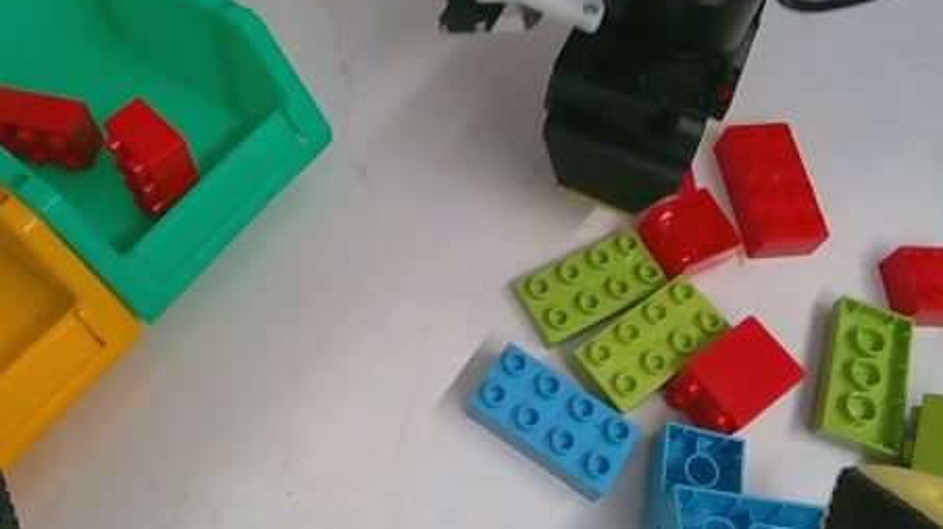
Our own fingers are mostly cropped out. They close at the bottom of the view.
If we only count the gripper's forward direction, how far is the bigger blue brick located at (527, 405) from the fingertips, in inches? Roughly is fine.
7
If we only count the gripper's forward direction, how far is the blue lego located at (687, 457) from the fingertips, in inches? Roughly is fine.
7
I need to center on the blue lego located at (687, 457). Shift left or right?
right
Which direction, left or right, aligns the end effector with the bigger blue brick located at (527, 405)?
right
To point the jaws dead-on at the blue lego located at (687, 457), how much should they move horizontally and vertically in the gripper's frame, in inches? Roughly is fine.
4 to the right and 6 down
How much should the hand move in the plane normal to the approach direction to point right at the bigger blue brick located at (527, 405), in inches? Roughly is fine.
2 to the right and 6 down
